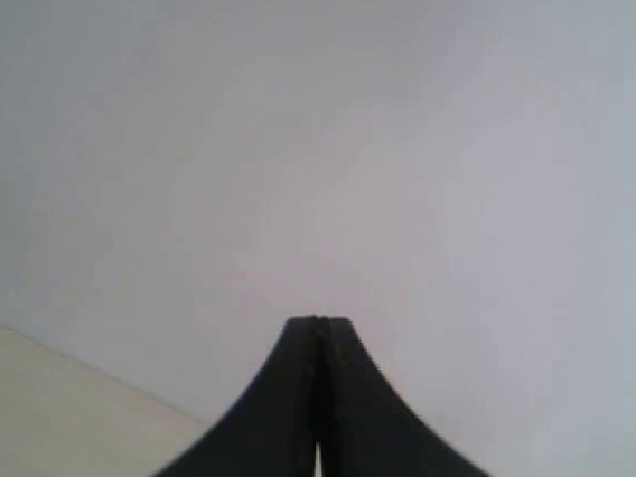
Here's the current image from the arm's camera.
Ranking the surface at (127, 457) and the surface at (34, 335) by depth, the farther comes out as the surface at (34, 335).
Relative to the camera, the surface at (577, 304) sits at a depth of 69.8 cm.
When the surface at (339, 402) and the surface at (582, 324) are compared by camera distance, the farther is the surface at (582, 324).
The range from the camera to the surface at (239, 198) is 62.3 cm.
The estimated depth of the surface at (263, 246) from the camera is 64.1 cm.
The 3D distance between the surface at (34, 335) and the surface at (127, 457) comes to 19.3 cm.
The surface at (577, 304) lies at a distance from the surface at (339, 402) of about 69.4 cm.
